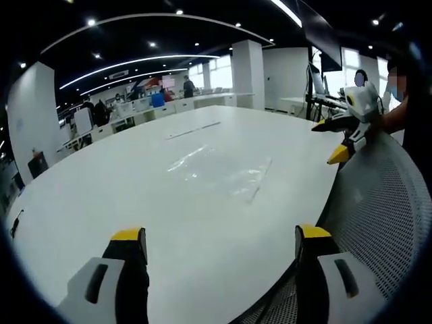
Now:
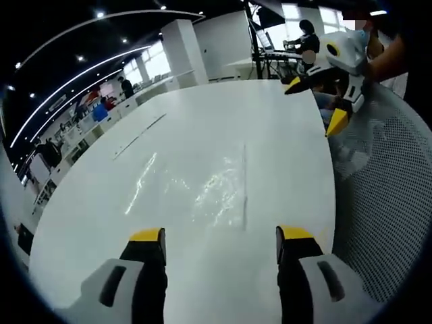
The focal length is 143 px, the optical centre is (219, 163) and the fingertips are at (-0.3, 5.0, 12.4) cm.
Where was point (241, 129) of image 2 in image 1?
[273, 150]
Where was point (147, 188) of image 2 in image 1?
[184, 167]
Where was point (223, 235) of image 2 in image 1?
[231, 208]
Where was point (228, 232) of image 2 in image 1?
[235, 206]
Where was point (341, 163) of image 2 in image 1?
[339, 188]
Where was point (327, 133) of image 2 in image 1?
[328, 160]
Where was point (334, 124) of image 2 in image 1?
[335, 154]
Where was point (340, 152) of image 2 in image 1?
[341, 181]
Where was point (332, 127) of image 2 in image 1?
[333, 156]
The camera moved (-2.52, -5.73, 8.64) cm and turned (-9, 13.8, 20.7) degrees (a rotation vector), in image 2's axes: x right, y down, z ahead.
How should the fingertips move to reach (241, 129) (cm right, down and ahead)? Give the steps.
Same point in image 1: (273, 150)
Lens distortion: too large to triangulate
Estimated depth ≈ 34.0 cm
Right of the camera ≈ 5.4 cm
Down from the camera ≈ -8.3 cm
From the fingertips = (right, down, depth) - fingertips = (5.4, -8.3, 34.0) - (-0.3, 5.0, 12.4) = (5.7, -13.3, 21.6) cm
Between the fingers? no
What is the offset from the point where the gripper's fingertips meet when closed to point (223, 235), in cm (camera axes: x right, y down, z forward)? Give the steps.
Same point in image 1: (231, 208)
Lens distortion: too large to triangulate
Estimated depth ≈ 16.9 cm
Right of the camera ≈ 0.5 cm
Down from the camera ≈ 9.5 cm
From the fingertips = (right, down, depth) - fingertips = (0.5, 9.5, 16.9) - (-0.3, 5.0, 12.4) = (0.8, 4.5, 4.5) cm
Between the fingers? no
